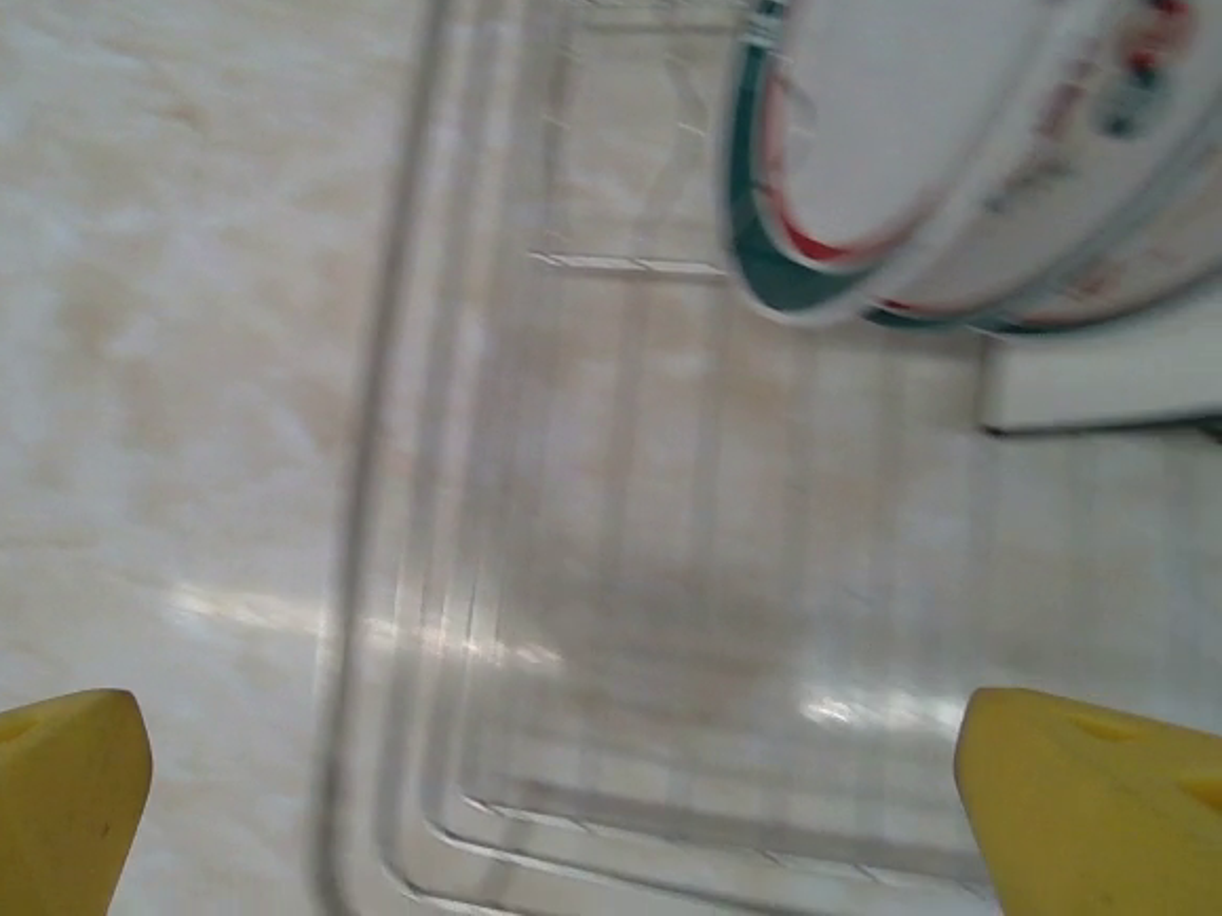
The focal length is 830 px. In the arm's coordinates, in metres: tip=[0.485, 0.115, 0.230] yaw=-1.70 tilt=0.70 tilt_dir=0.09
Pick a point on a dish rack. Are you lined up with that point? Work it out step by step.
Dish rack: pixel (689, 562)
Spot straight below the gripper: (654, 646)
Gap right in the picture ≈ 0.014 m
Gap up in the picture ≈ 0.030 m
Picture right, in the arm's axes = (cos(yaw), sin(yaw)) = (cos(-1.70), sin(-1.70)) = (-0.129, -0.992)
Picture up, in the arm's axes = (-sin(yaw), cos(yaw)) = (0.992, -0.129)
Move = gap right * picture right + gap up * picture up = 0.014 * (-0.129, -0.992) + 0.030 * (0.992, -0.129) = (0.028, -0.018) m
New position = tip + move = (0.485, 0.115) + (0.028, -0.018) = (0.513, 0.097) m
Length of the move = sqrt(0.028^2 + (-0.018)^2) = 0.033 m
Lined up (within 0.02 m)? 0.033 >= 0.02, so no
